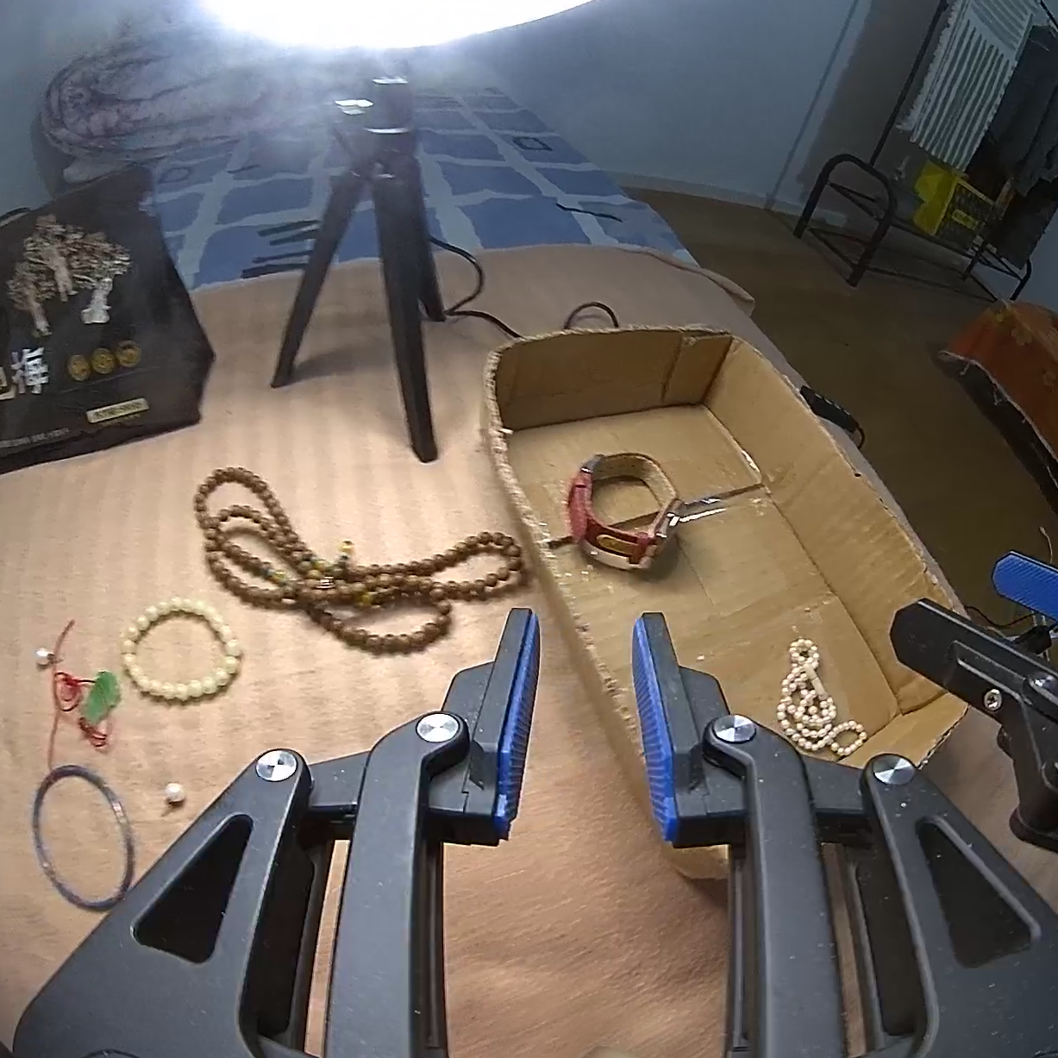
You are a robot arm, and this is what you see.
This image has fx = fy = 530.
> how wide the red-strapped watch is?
Roughly 0.055 meters.
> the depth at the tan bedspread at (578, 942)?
Close to 0.155 meters.
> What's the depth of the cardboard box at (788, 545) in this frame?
Depth: 0.299 meters.
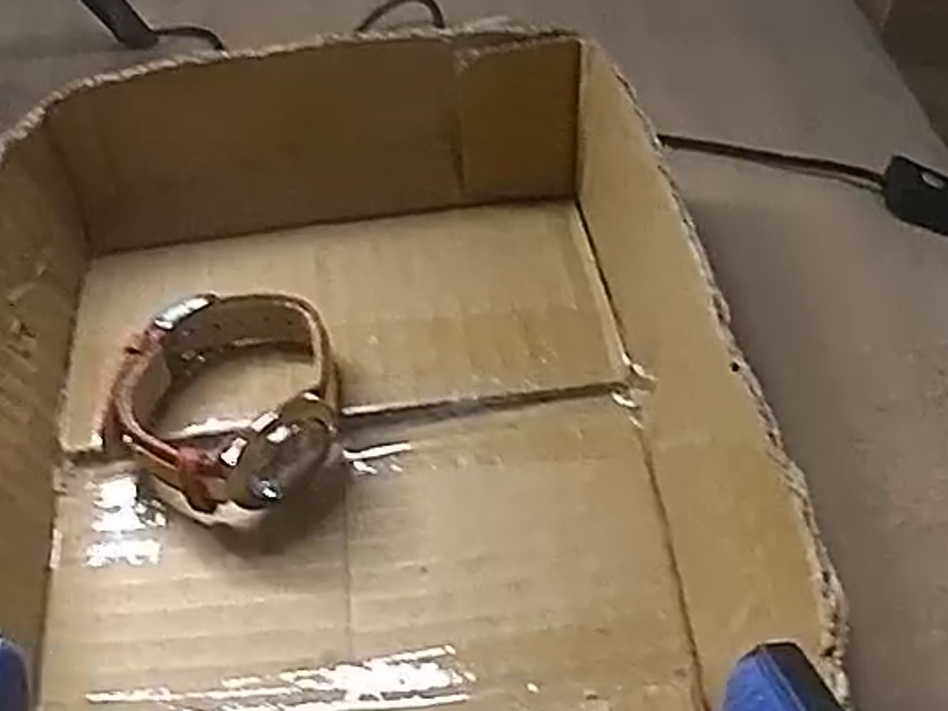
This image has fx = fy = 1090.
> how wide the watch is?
Roughly 0.060 meters.
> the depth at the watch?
Close to 0.261 meters.
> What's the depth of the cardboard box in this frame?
Depth: 0.257 meters.
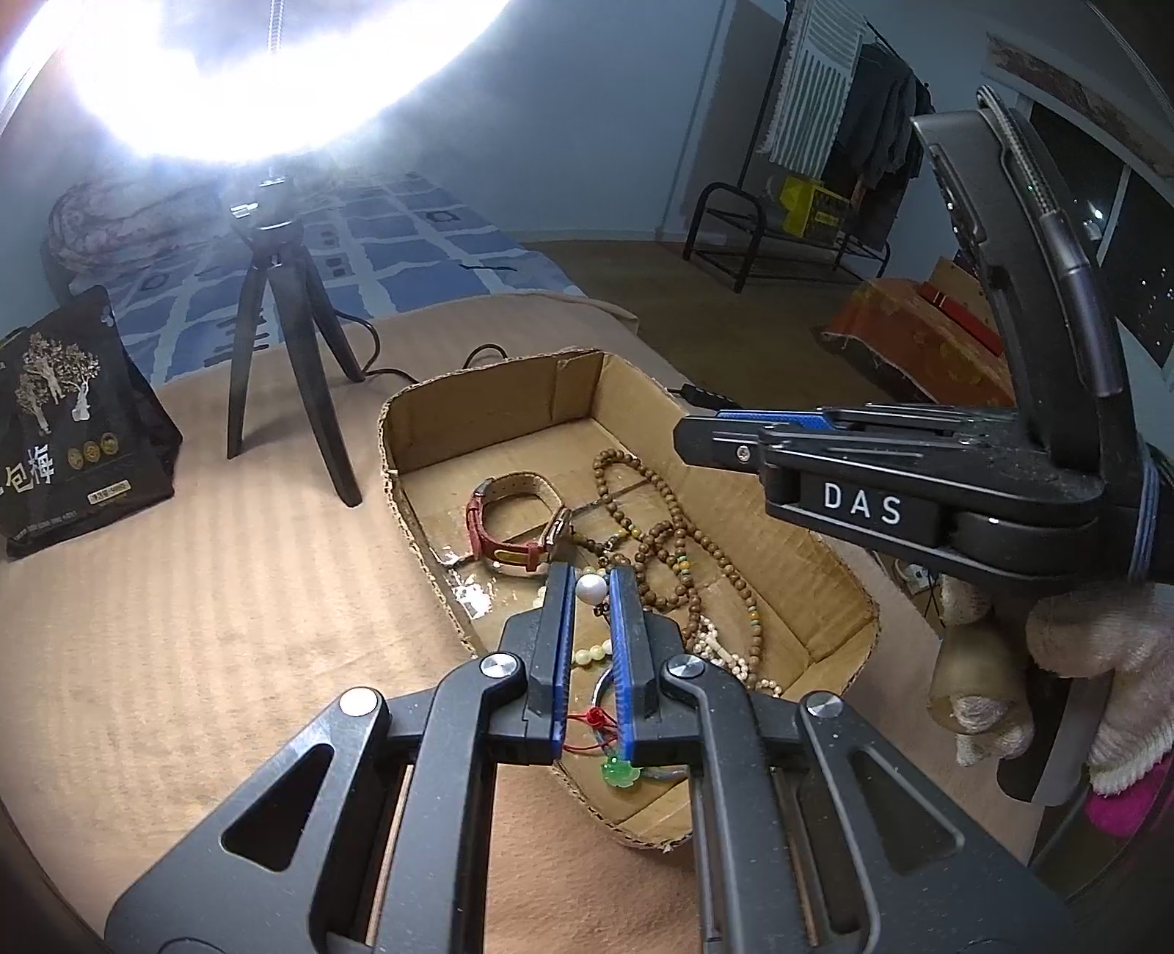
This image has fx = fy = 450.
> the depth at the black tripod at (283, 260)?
Close to 0.194 meters.
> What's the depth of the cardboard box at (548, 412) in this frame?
Depth: 0.328 meters.
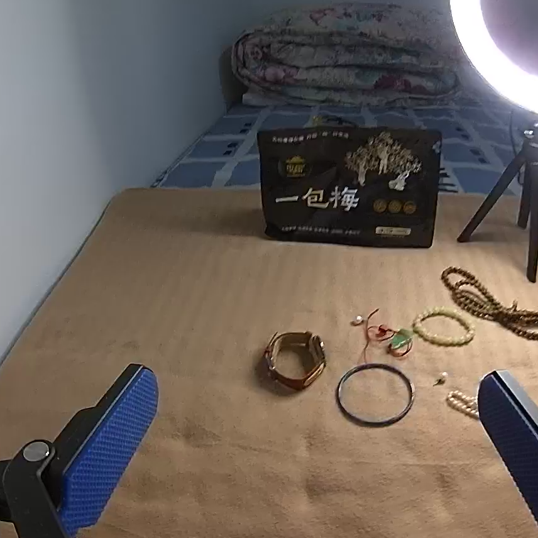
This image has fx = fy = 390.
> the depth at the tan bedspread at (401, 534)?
Close to 0.232 meters.
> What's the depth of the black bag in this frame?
Depth: 0.509 meters.
